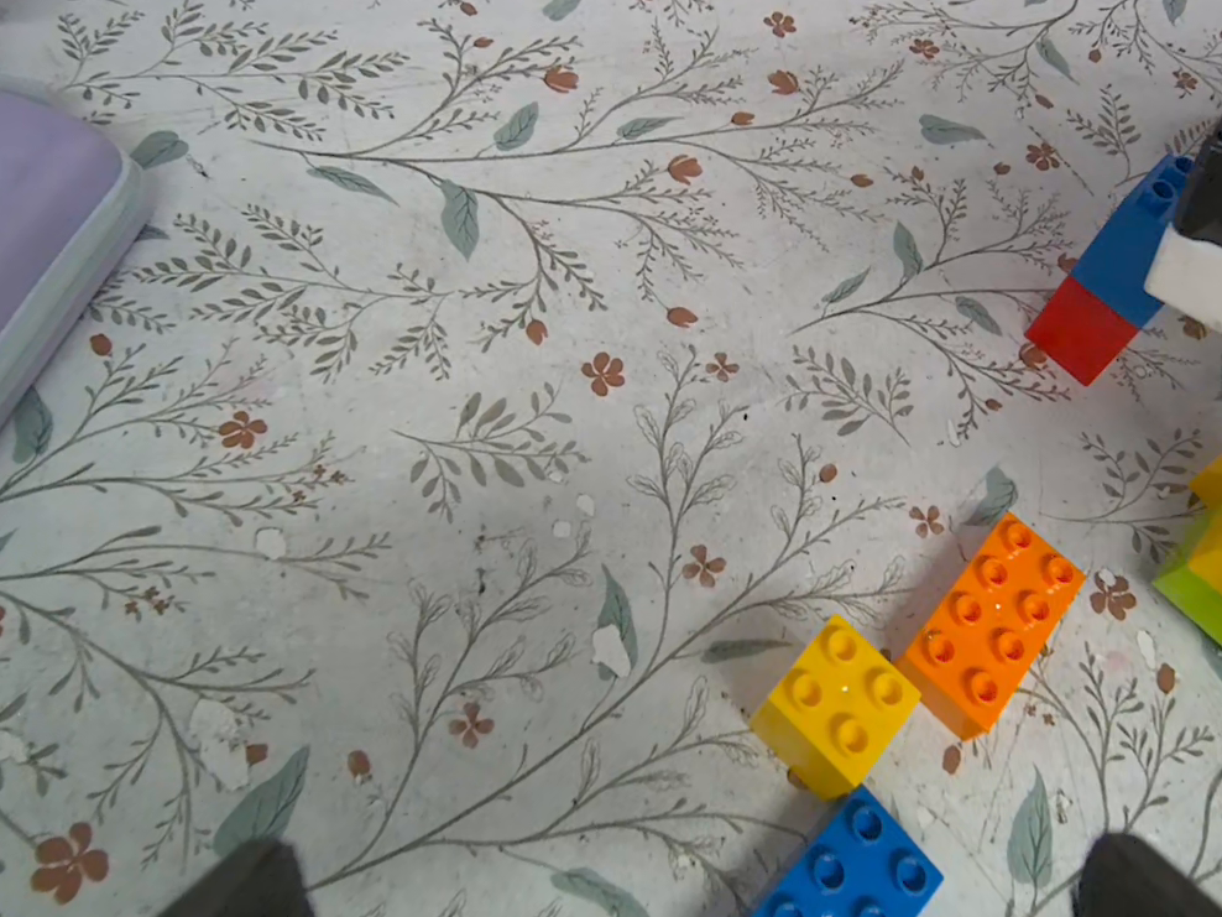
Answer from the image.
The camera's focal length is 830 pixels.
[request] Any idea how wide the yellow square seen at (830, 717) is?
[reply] 3.2 centimeters
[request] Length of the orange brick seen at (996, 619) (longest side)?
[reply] 6.3 centimeters
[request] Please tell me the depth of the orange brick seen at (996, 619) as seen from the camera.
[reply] 26.2 centimeters
